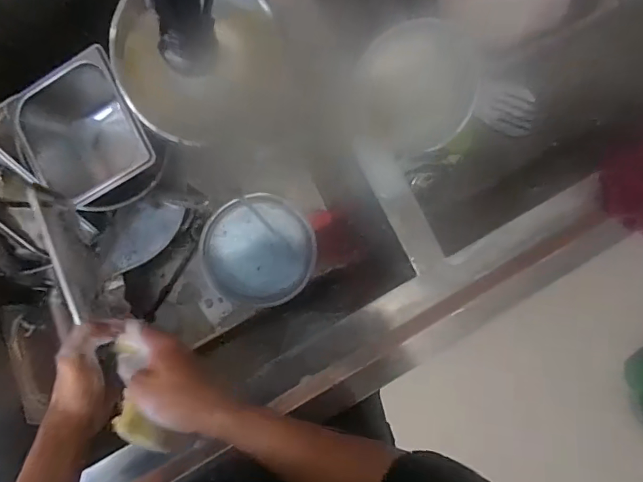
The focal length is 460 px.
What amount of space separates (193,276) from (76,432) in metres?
0.408

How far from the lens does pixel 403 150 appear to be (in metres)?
0.704

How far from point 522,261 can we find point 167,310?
0.562m

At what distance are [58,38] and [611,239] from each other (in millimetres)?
828

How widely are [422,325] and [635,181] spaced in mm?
314

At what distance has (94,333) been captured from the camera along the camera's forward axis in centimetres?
40.1

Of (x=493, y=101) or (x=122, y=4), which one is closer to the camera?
(x=122, y=4)

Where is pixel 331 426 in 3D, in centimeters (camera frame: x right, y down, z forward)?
(1.0, 19.0, 47.1)

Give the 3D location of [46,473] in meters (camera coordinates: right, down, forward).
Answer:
(-0.224, 0.189, 0.373)

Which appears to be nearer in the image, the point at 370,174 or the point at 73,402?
the point at 73,402

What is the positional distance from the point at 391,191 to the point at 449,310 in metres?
0.149

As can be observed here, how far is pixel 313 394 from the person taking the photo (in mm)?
477

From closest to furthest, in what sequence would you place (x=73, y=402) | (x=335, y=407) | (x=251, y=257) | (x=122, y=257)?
(x=73, y=402) < (x=335, y=407) < (x=122, y=257) < (x=251, y=257)

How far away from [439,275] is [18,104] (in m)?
0.590

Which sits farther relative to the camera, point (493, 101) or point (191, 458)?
point (493, 101)

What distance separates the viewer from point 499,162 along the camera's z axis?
85.1 cm

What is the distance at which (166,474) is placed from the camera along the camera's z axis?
46.8 cm

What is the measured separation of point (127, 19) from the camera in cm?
54.0

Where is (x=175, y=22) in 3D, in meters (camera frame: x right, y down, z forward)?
(-0.123, -0.185, 0.388)

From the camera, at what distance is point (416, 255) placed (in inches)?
20.30

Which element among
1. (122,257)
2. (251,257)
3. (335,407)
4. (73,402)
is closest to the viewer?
(73,402)

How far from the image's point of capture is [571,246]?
0.532 m

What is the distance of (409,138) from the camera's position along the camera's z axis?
699 mm
